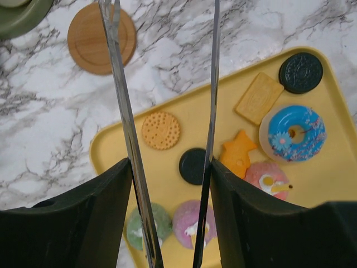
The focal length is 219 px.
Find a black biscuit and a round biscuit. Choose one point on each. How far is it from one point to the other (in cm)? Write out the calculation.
Black biscuit: at (194, 165), depth ≈ 26.3 cm
Round biscuit: at (160, 130), depth ≈ 26.6 cm
Gap across the image ≈ 5.9 cm
Depth gap = 26.6 − 26.3 = 0.3 cm
Straight-line distance = √(gap across the image² + depth gap²) = √(5.9² + 0.3²) = 5.9 cm
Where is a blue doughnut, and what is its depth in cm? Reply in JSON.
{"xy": [293, 133], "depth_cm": 24.5}
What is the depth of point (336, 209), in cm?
3.4
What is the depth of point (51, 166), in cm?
29.4
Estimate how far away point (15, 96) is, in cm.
29.4
